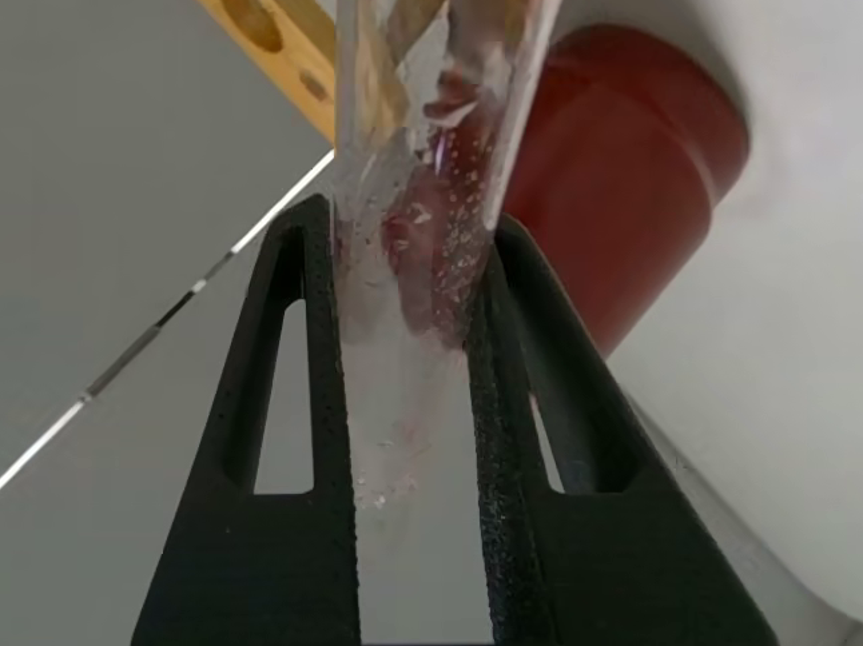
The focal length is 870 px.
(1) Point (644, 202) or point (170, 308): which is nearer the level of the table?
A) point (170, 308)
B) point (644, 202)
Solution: B
